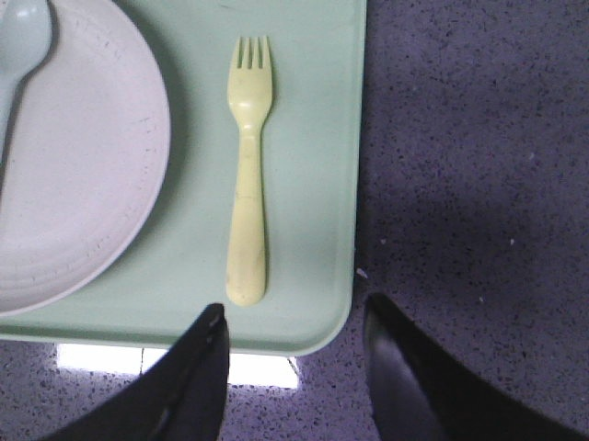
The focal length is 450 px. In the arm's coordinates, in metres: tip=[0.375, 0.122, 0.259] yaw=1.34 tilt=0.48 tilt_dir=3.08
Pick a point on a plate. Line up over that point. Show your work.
Plate: pixel (88, 147)
Going straight down, the gripper lands at: (324, 295)
Error right in the image ≈ -0.132 m
Error up in the image ≈ 0.087 m
Image right, in the arm's axes = (cos(yaw), sin(yaw)) = (cos(1.34), sin(1.34)) = (0.229, 0.973)
Image up, in the arm's axes = (-sin(yaw), cos(yaw)) = (-0.973, 0.229)
Move = error right · image right + error up · image up = -0.132 · (0.229, 0.973) + 0.087 · (-0.973, 0.229) = (-0.115, -0.109) m
Target = tip + move = (0.375, 0.122) + (-0.115, -0.109) = (0.260, 0.013) m
Distance to move = √((-0.115)² + (-0.109)²) = 0.158 m
Lined up to begin with (within 0.02 m)? 0.158 ≥ 0.02, so no
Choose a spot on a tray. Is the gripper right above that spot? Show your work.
Tray: pixel (145, 299)
Going straight down, the gripper lands at: (324, 295)
Error right in the image ≈ -0.102 m
Error up in the image ≈ 0.000 m
Image right, in the arm's axes = (cos(yaw), sin(yaw)) = (cos(1.34), sin(1.34)) = (0.229, 0.973)
Image up, in the arm's axes = (-sin(yaw), cos(yaw)) = (-0.973, 0.229)
Move = error right · image right + error up · image up = -0.102 · (0.229, 0.973) + 0.000 · (-0.973, 0.229) = (-0.023, -0.099) m
Target = tip + move = (0.375, 0.122) + (-0.023, -0.099) = (0.352, 0.023) m
Distance to move = √((-0.023)² + (-0.099)²) = 0.102 m
Lined up (within 0.02 m)? 0.102 ≥ 0.02, so no
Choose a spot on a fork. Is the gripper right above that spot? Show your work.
Fork: pixel (250, 71)
Going straight down, the gripper lands at: (324, 295)
Error right in the image ≈ -0.037 m
Error up in the image ≈ 0.129 m
Image right, in the arm's axes = (cos(yaw), sin(yaw)) = (cos(1.34), sin(1.34)) = (0.229, 0.973)
Image up, in the arm's axes = (-sin(yaw), cos(yaw)) = (-0.973, 0.229)
Move = error right · image right + error up · image up = -0.037 · (0.229, 0.973) + 0.129 · (-0.973, 0.229) = (-0.134, -0.006) m
Target = tip + move = (0.375, 0.122) + (-0.134, -0.006) = (0.241, 0.116) m
Distance to move = √((-0.134)² + (-0.006)²) = 0.134 m
Lined up (within 0.02 m)? 0.134 ≥ 0.02, so no
